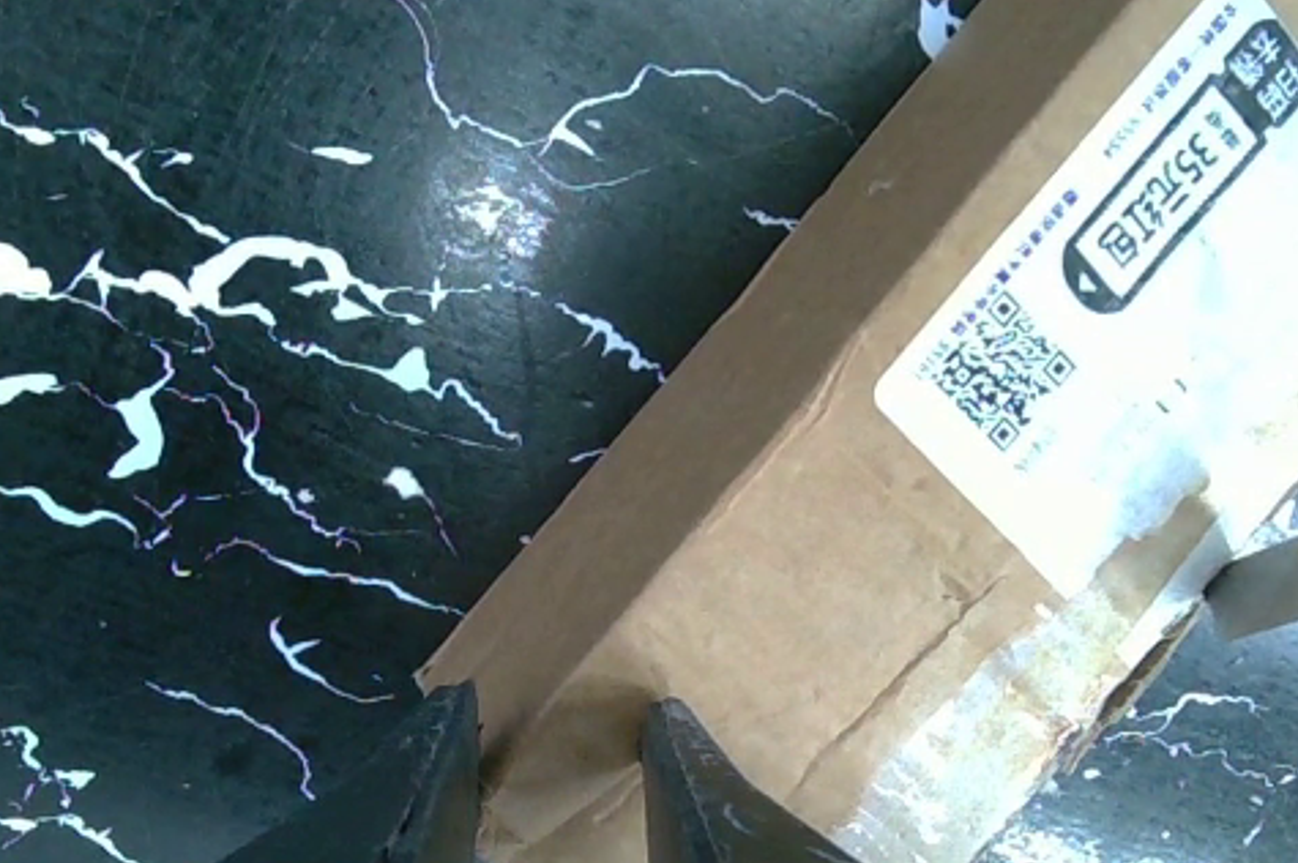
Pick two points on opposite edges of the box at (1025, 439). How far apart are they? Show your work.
Actual size: about 8.5 cm
Opposite edges: (787, 240), (1204, 589)
Apparent size = sqrt((1204 - 787)^2 + (589 - 240)^2) = 544 px
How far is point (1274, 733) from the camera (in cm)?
26.5
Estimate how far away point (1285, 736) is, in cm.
26.5
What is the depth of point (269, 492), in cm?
19.9
